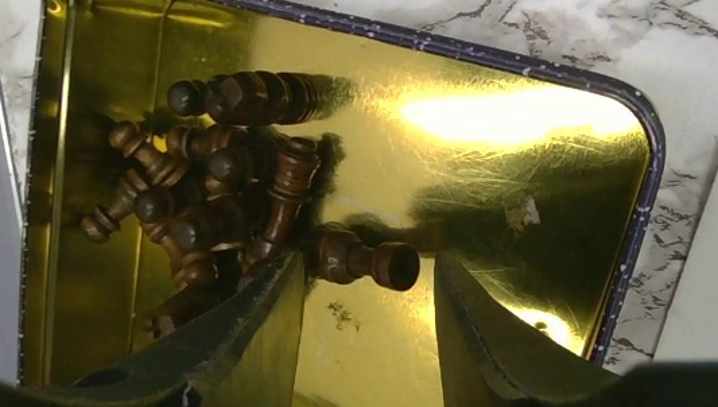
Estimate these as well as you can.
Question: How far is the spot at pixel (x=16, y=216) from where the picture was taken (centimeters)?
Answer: about 31.3 centimeters

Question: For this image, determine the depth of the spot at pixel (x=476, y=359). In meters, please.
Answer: about 0.081 meters

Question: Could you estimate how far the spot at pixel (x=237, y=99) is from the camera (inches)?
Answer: about 6.3 inches

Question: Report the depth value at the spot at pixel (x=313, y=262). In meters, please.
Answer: about 0.189 meters

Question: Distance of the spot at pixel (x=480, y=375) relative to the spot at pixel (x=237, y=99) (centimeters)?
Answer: about 11.1 centimeters

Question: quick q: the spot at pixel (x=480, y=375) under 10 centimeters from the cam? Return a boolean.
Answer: true

